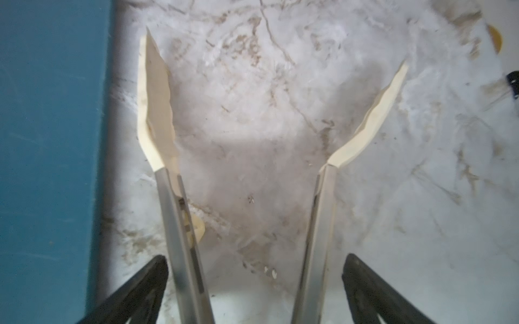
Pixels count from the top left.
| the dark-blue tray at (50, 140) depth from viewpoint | 0.119 m |
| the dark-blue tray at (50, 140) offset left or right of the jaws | 0.132 m left |
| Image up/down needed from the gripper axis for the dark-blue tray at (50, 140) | up |
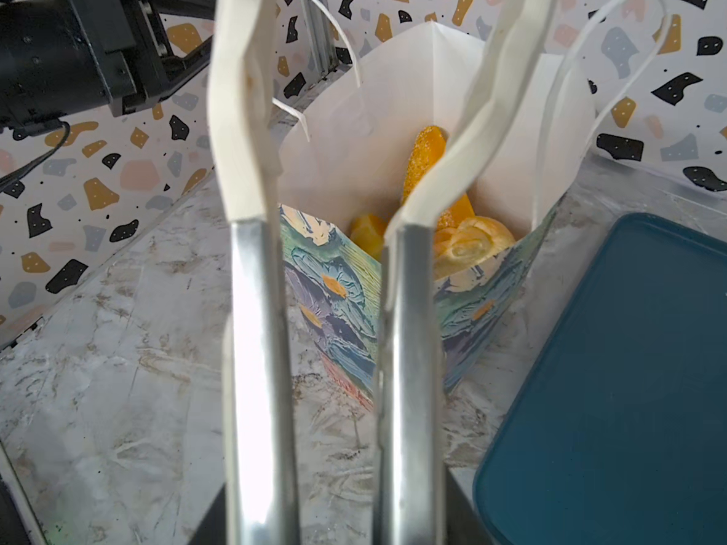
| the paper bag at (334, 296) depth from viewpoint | 0.268 m |
